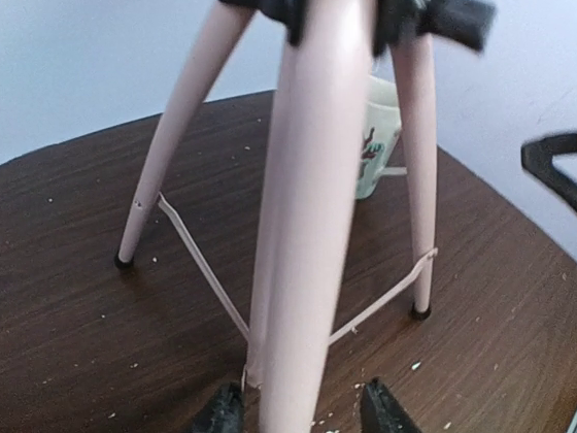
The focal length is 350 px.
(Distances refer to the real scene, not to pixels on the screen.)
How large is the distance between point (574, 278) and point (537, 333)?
0.516 feet

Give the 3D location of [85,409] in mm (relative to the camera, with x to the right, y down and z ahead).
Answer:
(-163, 152, 214)

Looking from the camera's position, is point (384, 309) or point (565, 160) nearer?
point (384, 309)

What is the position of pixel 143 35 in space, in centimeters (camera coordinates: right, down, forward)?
(-21.6, -26.8, 43.8)

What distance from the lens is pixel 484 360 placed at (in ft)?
0.949

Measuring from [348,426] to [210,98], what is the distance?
54.0cm

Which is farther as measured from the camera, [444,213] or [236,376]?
[444,213]

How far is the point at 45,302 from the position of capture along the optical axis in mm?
273

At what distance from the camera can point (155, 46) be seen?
46.0 centimetres

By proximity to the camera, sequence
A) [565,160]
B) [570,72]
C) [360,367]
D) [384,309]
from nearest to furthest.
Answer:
[360,367] → [384,309] → [570,72] → [565,160]

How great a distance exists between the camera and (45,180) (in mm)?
388

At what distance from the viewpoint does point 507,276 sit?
37.4 cm

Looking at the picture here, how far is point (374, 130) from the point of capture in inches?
14.03

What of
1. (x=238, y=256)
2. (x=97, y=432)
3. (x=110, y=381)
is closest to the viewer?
(x=97, y=432)

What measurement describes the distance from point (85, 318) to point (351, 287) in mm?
260

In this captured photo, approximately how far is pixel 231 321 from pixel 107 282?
129 millimetres

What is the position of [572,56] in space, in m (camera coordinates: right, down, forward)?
(0.434, -0.250, 0.369)

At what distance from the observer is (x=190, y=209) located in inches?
15.26

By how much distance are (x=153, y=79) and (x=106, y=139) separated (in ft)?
0.390

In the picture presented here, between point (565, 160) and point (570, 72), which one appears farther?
point (565, 160)

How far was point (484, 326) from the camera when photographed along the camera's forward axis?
1.045 feet

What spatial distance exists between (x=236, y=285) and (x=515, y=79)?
1.781ft

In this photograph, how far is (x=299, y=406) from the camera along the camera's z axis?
7.3 centimetres
